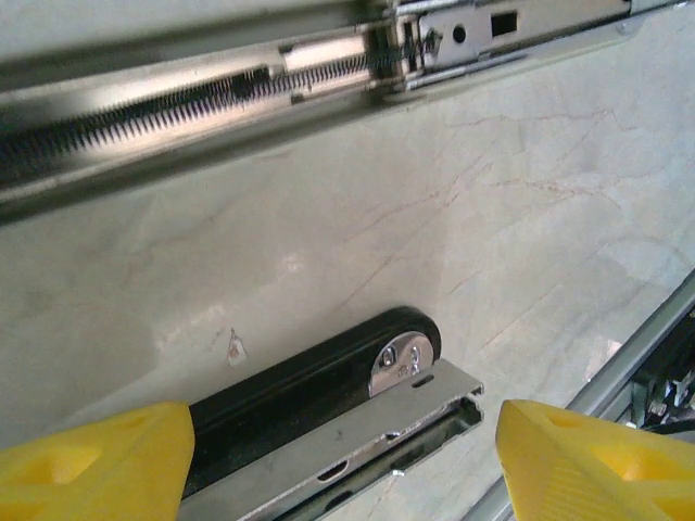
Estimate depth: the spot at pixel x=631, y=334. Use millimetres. 279mm
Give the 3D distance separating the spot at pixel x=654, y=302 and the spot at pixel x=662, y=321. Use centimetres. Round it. 3cm
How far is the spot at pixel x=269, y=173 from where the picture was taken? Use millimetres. 108mm
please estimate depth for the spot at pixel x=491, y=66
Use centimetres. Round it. 10cm
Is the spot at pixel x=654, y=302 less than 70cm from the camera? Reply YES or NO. YES
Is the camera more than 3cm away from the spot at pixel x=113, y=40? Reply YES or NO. YES
